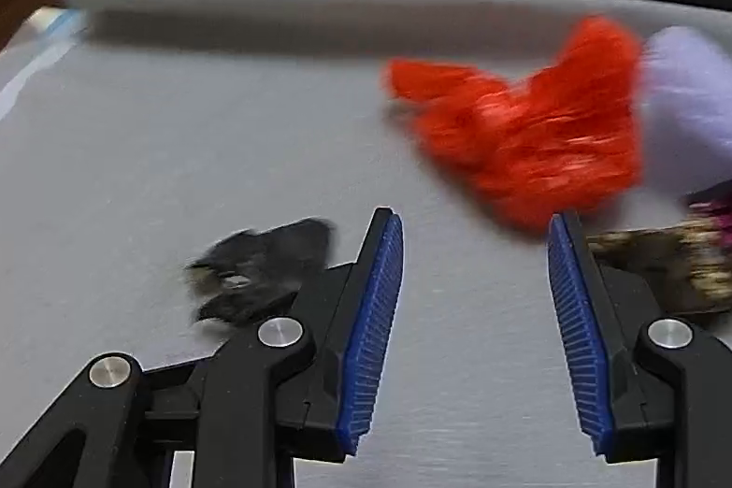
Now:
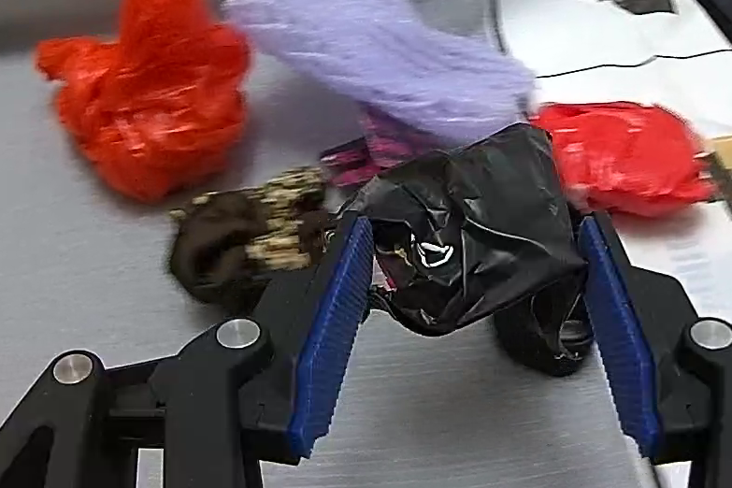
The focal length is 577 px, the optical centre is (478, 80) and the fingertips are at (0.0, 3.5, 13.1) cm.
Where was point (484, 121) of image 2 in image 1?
out of view
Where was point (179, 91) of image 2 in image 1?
[610, 139]
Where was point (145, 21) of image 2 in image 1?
[599, 77]
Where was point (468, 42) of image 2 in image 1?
out of view
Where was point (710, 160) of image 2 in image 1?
out of view
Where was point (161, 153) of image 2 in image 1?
[581, 192]
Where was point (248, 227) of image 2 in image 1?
[662, 261]
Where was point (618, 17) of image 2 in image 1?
out of view
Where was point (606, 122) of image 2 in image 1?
out of view
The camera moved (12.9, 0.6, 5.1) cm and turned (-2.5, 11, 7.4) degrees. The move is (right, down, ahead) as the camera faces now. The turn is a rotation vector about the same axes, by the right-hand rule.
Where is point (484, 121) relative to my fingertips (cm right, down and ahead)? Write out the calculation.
Match in image 1: out of view, so can't triangulate
Depth ≈ 24.0 cm
Right of the camera = (x − centre x) × depth / focal length = (484 − 478) × 24.0 / 577 = 0.2 cm
Down from the camera = (y − centre y) × depth / focal length = (121 − 80) × 24.0 / 577 = 1.7 cm
From the fingertips = (right, down, depth) − fingertips = (0.2, 1.7, 24.0) − (0.0, 3.5, 13.1) = (0.2, -1.8, 10.9) cm
Is that point where the fingertips would close? no
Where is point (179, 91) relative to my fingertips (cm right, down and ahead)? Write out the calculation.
Match in image 1: (610, 139)
Lens distortion: too large to triangulate
Depth ≈ 20.7 cm
Right of the camera ≈ -11.9 cm
Down from the camera ≈ 0.4 cm
From the fingertips = (right, down, depth) − fingertips = (-11.9, 0.4, 20.7) − (0.0, 3.5, 13.1) = (-11.9, -3.1, 7.6) cm
Is that point where the fingertips would close? no
